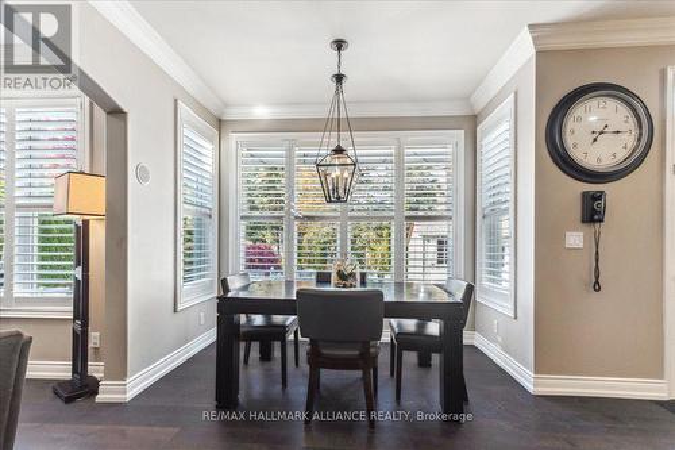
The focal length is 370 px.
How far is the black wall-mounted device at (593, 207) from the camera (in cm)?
274.8
